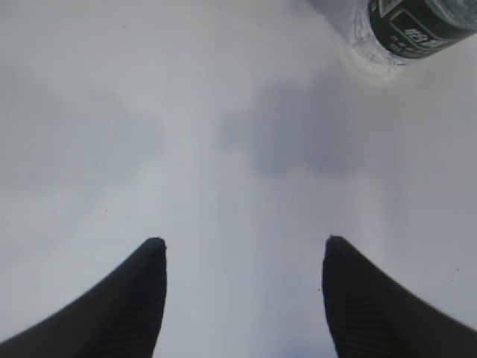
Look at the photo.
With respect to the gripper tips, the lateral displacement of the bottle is 0.090 m to the right.
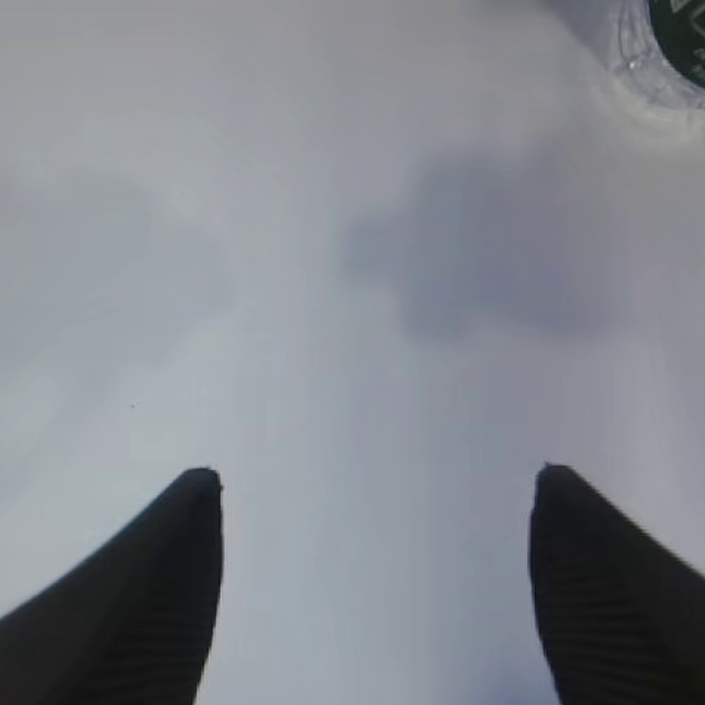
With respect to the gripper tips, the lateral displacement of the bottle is 0.097 m to the right.
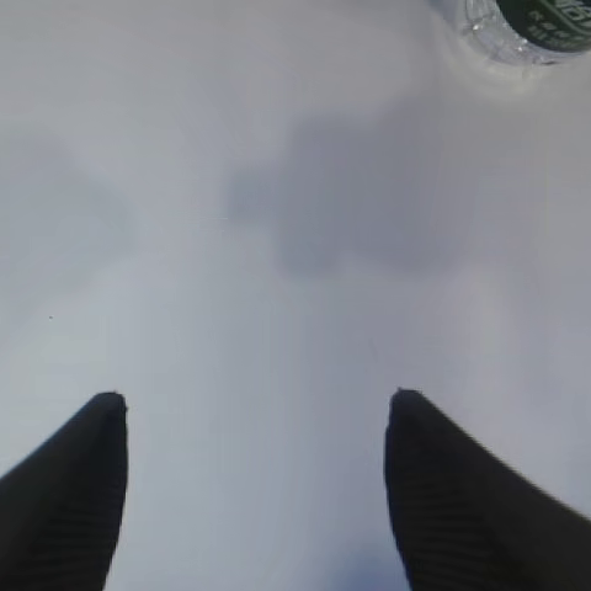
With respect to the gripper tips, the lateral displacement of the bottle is 0.098 m to the right.
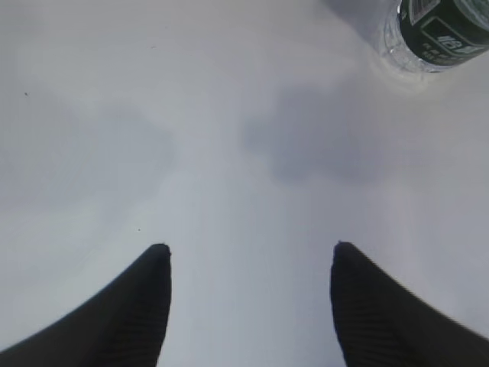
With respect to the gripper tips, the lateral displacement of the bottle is 0.102 m to the right.
